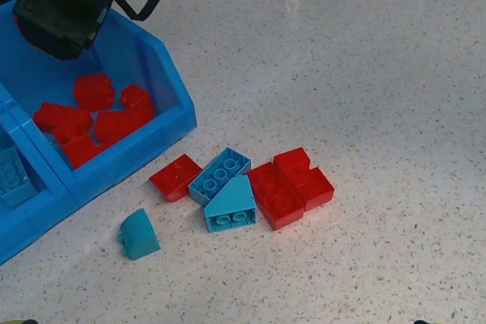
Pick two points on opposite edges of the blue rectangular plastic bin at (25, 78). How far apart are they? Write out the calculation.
True size ≈ 15.0 cm
Edge pixels: (14, 118), (147, 33)
Size in the image = √((147 - 14)² + (118 - 33)²) = 158 px
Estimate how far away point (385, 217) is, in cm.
36.7
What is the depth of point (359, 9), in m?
0.563
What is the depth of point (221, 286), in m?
0.342
